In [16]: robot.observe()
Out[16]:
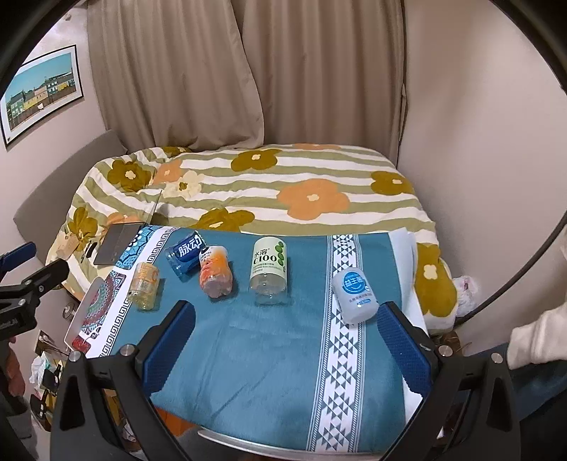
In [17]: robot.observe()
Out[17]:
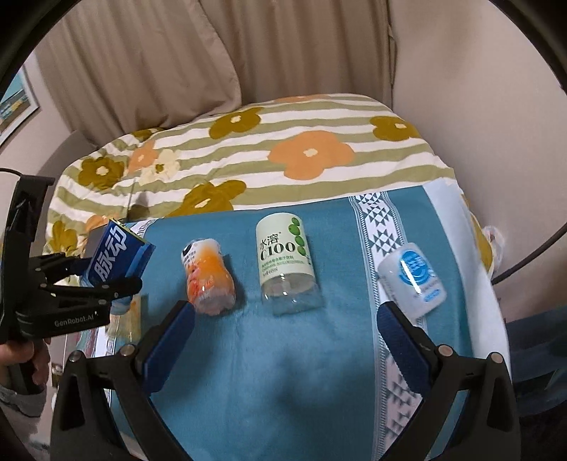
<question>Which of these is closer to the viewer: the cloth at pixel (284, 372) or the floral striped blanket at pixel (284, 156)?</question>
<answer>The cloth sits closer.</answer>
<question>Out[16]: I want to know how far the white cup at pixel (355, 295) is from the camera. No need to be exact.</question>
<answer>It's 30 centimetres away.</answer>
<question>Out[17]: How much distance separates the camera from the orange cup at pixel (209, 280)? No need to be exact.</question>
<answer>23 centimetres or so.</answer>
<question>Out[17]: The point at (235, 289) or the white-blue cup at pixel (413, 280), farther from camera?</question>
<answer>The point at (235, 289).</answer>
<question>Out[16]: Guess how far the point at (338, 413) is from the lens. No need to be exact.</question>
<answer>It's about 23 centimetres away.</answer>
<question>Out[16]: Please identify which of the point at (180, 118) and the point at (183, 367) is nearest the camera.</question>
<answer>The point at (183, 367) is in front.</answer>
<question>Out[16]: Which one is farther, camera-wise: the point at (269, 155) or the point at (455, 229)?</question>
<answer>I think the point at (269, 155).</answer>
